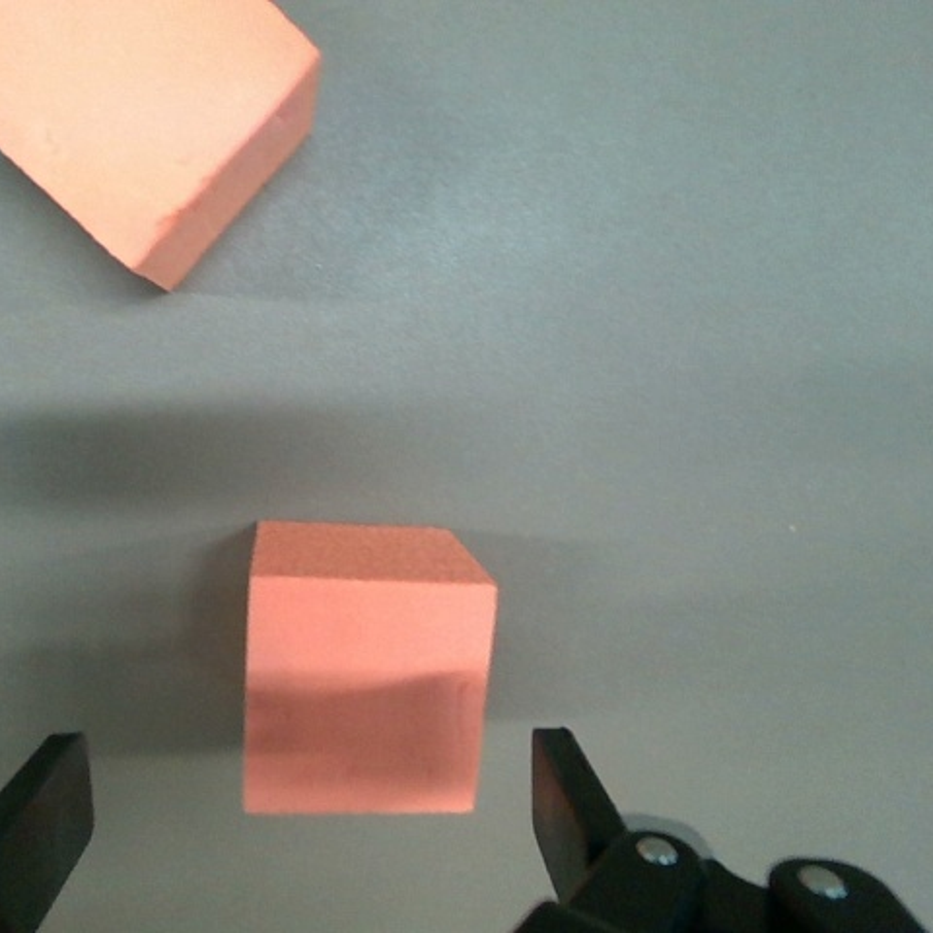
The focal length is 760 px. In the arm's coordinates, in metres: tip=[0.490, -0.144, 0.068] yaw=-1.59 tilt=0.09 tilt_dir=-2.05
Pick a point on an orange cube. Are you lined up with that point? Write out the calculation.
Orange cube: pixel (370, 671)
Spot straight below the gripper: (309, 706)
Error right in the image: about 0.014 m
Error up in the image: about 0.008 m
Image right, in the arm's axes = (cos(yaw), sin(yaw)) = (cos(-1.59), sin(-1.59)) = (-0.019, -1.000)
Image up, in the arm's axes = (-sin(yaw), cos(yaw)) = (1.000, -0.019)
Move = error right * image right + error up * image up = 0.014 * (-0.019, -1.000) + 0.008 * (1.000, -0.019) = (0.008, -0.014) m
New position = tip + move = (0.490, -0.144) + (0.008, -0.014) = (0.498, -0.158) m
Length of the move = sqrt(0.008^2 + (-0.014)^2) = 0.016 m
Lined up (within 0.02 m)? 0.016 < 0.02, so yes
